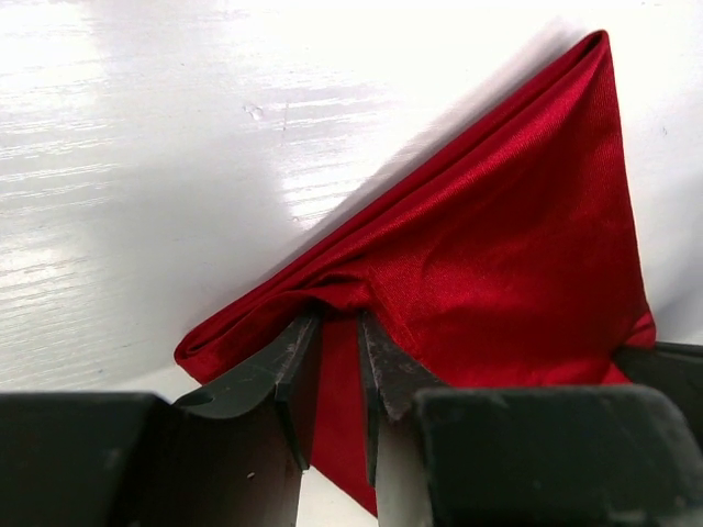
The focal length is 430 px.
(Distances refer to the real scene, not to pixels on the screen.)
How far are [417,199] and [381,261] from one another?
0.083 ft

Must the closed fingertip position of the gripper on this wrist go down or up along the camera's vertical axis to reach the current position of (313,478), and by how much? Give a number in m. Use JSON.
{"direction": "down", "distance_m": 0.081}

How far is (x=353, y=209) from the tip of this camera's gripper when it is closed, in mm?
37

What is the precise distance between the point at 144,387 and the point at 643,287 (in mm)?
236

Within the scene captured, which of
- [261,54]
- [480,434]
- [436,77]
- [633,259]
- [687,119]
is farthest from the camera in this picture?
[633,259]

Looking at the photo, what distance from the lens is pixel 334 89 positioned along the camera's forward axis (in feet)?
0.402

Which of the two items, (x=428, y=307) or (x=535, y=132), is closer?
(x=535, y=132)

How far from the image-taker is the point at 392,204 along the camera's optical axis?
14.5 centimetres

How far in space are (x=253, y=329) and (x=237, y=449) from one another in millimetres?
85

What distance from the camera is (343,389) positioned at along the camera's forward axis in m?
0.172

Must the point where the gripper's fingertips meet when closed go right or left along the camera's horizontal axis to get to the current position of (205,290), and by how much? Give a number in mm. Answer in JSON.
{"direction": "left", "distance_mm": 41}

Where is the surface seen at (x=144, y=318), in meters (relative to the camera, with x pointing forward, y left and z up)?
(0.132, 0.065, -0.015)

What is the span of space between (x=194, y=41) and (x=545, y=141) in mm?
118

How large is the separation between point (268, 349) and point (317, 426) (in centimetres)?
8.7

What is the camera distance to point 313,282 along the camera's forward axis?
5.72 inches

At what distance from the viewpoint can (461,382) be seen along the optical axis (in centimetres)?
20.2

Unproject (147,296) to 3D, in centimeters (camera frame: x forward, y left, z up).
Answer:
(13.0, 6.3, -0.8)

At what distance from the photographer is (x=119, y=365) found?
136 mm

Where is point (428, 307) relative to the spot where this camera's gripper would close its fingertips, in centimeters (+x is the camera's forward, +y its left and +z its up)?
(2.3, -3.6, 0.1)

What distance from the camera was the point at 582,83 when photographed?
0.147 m

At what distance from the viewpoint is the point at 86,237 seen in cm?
11.5

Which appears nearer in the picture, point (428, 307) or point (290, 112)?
point (290, 112)

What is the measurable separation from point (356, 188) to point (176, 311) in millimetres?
69

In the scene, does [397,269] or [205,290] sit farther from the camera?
[397,269]

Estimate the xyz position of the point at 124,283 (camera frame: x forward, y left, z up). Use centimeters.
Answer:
(12.5, 6.7, -0.4)

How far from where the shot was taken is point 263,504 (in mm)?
77

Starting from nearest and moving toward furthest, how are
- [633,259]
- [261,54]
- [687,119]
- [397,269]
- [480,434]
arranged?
[480,434], [261,54], [397,269], [687,119], [633,259]
